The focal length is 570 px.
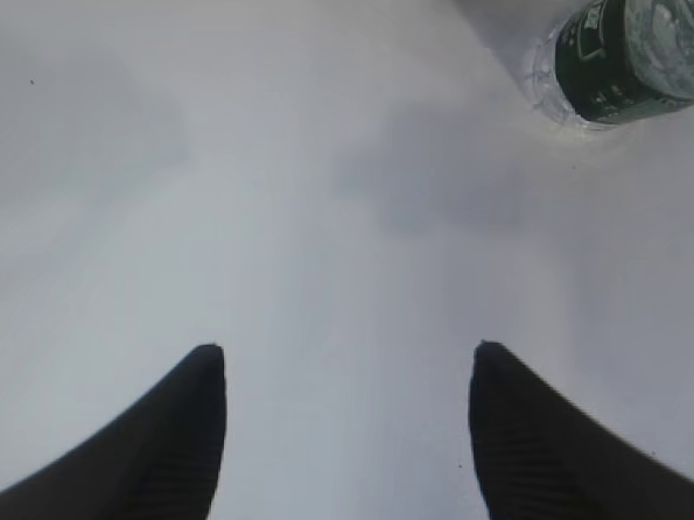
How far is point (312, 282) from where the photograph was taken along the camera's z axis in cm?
27.7

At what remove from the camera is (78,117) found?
0.257 metres

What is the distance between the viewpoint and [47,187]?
0.257 metres

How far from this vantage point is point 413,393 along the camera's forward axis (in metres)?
0.287

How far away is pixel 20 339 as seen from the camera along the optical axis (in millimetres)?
259

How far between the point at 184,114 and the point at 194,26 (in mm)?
41

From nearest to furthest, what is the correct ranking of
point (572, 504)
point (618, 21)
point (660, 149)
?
1. point (572, 504)
2. point (618, 21)
3. point (660, 149)

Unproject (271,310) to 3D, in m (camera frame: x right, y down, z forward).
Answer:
(-0.036, 0.024, 0.275)

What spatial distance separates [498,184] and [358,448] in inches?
5.80

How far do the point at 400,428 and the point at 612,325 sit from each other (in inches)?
4.78

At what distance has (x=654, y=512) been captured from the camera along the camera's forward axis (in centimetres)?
6.6

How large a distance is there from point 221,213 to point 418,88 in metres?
0.114

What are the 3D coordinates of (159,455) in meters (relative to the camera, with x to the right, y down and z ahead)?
(-0.026, 0.027, 0.082)

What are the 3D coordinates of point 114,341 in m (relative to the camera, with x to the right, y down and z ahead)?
(-0.106, 0.037, 0.265)

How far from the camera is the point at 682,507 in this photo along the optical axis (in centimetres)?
6.7

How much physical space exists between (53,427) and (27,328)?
1.83 inches

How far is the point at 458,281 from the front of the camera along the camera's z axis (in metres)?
0.288

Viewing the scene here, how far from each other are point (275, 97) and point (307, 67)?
0.021 meters

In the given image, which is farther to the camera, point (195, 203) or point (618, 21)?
point (195, 203)

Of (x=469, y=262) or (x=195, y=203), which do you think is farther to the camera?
(x=469, y=262)

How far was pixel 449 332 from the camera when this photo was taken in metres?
0.288

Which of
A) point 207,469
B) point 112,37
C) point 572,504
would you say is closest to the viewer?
point 572,504
